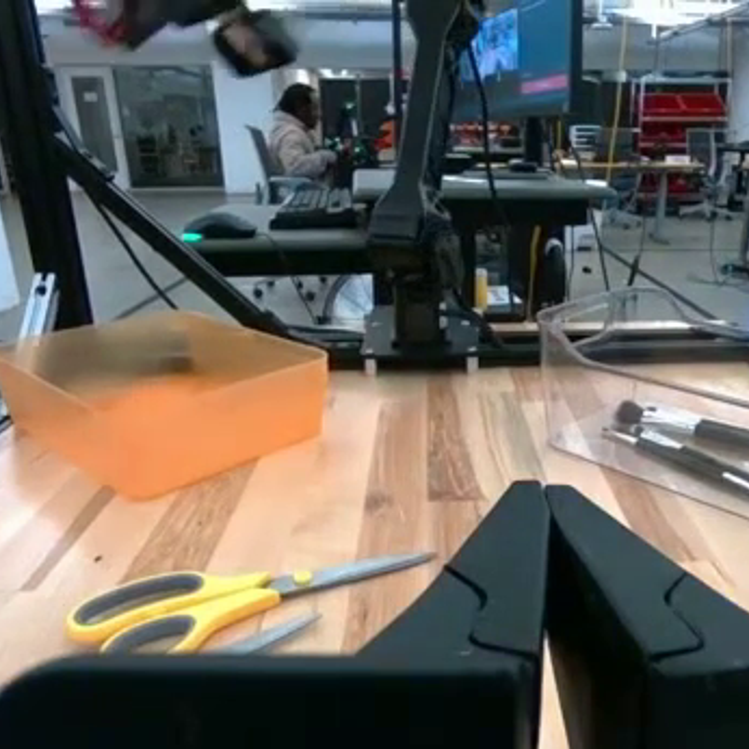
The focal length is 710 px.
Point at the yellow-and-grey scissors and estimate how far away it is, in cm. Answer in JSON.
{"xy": [172, 607], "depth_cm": 36.1}
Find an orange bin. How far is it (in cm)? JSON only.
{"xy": [202, 403], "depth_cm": 49.3}
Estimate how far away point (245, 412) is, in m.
0.523
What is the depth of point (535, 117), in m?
1.185
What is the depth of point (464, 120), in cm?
134.6
